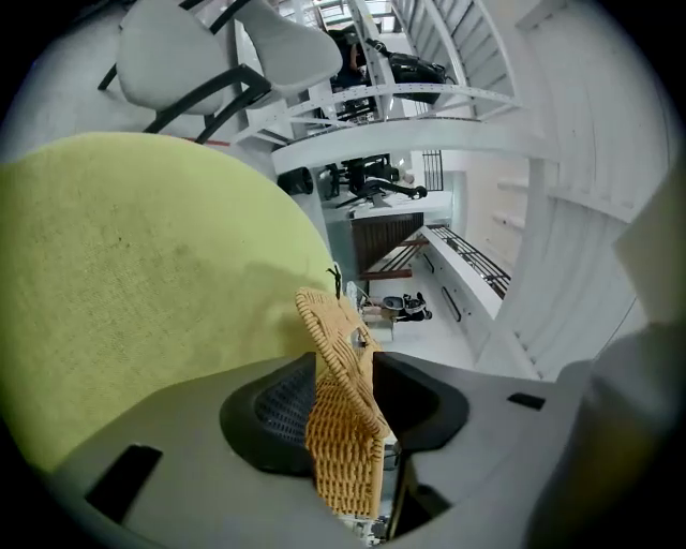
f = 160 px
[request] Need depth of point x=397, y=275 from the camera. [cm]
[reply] 375.1 centimeters
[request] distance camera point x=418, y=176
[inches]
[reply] 224.8 inches
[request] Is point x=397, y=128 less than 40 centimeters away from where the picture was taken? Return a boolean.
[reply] false
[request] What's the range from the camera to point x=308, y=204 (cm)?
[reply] 151.5 centimeters
